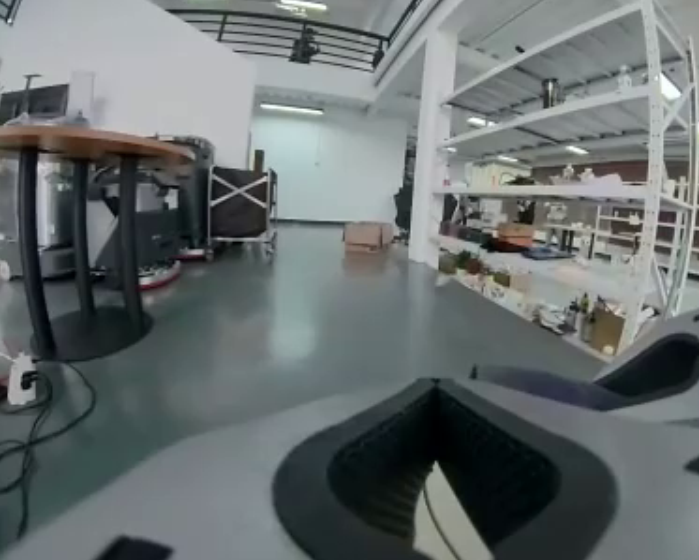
pixel x=362, y=373 vs pixel x=465, y=255 farther: Pixel x=465, y=255
pixel x=531, y=334 distance from viewpoint: 1.17 m
estimated depth of pixel x=268, y=109: 4.77 m
